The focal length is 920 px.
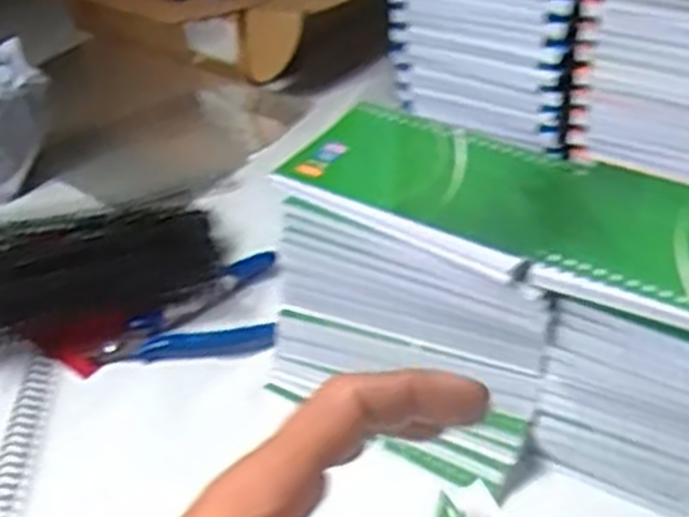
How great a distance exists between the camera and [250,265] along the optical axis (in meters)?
0.549

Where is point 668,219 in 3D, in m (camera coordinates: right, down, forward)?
(0.141, -0.017, 0.411)

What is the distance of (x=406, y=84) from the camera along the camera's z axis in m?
0.491

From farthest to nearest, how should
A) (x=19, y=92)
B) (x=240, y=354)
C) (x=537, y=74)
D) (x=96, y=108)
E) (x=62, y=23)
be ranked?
(x=62, y=23) > (x=96, y=108) > (x=19, y=92) > (x=240, y=354) > (x=537, y=74)

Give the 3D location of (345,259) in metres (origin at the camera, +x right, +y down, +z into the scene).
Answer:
(0.000, 0.001, 0.435)

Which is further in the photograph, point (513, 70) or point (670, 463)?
point (513, 70)

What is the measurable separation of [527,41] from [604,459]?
19.5 cm

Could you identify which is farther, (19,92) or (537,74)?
(19,92)

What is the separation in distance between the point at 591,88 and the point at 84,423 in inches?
11.88

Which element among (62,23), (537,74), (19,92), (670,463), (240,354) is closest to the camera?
(670,463)

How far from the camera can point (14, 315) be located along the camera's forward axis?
0.506 m

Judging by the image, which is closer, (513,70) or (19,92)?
(513,70)

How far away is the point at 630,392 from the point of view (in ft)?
1.289

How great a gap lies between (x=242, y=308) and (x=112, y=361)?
8.2 cm

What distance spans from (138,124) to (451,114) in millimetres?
304

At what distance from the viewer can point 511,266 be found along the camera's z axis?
15.04 inches

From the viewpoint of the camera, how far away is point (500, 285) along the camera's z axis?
1.266 feet

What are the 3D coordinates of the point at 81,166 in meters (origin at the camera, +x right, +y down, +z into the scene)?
(-0.190, -0.066, 0.660)

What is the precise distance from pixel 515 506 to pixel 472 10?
0.233 metres

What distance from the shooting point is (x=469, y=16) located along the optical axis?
451 millimetres

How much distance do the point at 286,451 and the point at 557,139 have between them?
26.3 centimetres

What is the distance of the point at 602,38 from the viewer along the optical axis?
420 millimetres

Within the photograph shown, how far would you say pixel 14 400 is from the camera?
1.558 feet
